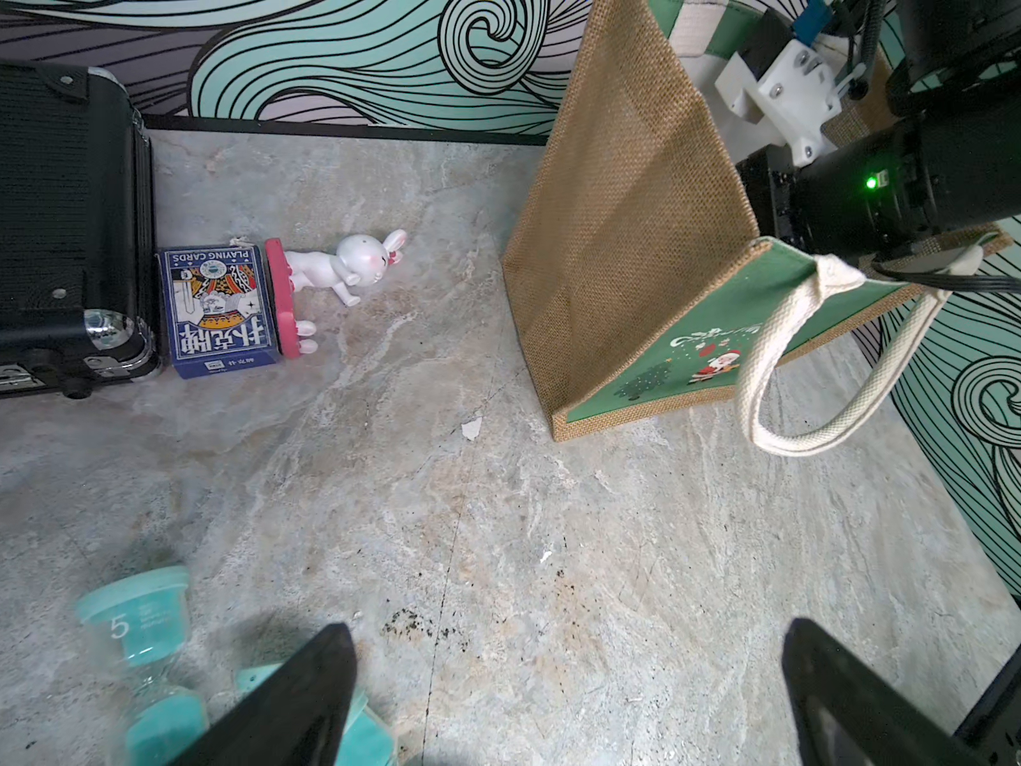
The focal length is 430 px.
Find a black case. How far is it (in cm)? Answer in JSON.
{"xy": [59, 219], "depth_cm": 24.9}
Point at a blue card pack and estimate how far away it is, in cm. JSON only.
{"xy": [216, 285], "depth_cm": 30.6}
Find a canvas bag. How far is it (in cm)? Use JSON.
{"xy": [646, 280], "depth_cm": 25.1}
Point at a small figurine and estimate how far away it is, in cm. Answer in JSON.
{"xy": [361, 259], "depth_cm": 33.7}
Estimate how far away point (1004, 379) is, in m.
0.536
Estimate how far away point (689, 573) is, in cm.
37.3
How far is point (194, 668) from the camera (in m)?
0.241
